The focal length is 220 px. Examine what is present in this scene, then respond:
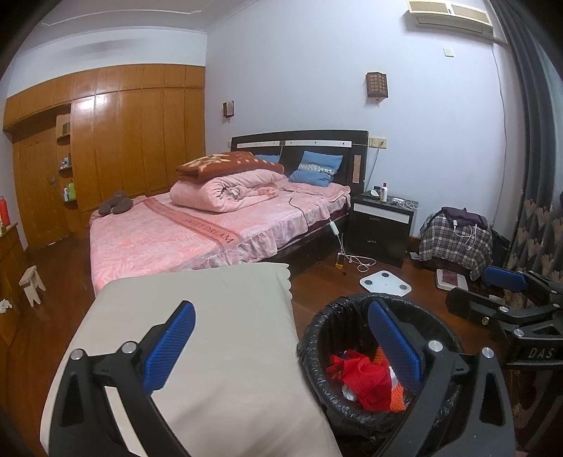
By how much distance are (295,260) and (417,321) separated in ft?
3.257

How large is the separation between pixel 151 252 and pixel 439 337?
1.061 m

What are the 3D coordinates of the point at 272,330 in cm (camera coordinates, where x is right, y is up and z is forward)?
(-1.8, -18.6, 41.1)

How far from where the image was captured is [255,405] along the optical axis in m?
0.259

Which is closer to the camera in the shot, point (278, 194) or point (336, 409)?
point (336, 409)

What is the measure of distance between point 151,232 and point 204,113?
2981 millimetres

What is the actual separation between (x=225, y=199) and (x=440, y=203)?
166.2cm

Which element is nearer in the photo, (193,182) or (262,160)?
(193,182)

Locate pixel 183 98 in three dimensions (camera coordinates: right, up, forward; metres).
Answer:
(-1.572, 2.287, 2.667)

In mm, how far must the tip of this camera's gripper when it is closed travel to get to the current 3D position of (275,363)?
277

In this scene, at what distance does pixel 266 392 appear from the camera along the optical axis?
28.2cm

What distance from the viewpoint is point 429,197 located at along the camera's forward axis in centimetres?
146.3

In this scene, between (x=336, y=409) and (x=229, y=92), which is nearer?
(x=336, y=409)

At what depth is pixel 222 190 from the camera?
1.304 meters

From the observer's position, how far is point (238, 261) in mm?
1045

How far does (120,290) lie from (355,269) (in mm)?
1437

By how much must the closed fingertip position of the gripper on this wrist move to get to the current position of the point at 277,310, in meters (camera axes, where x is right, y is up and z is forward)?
(-0.009, -0.126, 0.338)

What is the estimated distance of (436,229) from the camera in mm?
1257

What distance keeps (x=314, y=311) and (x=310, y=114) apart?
6.098 feet

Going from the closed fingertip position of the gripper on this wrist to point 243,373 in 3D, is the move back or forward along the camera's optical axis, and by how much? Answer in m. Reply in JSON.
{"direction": "forward", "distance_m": 0.184}

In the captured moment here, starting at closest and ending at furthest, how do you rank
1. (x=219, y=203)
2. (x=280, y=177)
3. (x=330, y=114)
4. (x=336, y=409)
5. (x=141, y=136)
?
(x=336, y=409)
(x=219, y=203)
(x=280, y=177)
(x=330, y=114)
(x=141, y=136)

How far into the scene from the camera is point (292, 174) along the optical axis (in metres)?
1.936

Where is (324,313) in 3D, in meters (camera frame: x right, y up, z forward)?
(0.087, -0.147, 0.405)

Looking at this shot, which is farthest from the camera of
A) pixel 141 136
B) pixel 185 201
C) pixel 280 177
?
pixel 141 136

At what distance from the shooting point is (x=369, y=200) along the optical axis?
1.506m

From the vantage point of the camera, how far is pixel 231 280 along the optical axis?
570 mm

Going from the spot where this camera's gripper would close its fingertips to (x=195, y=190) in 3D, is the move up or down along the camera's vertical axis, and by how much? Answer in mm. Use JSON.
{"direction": "up", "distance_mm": 346}
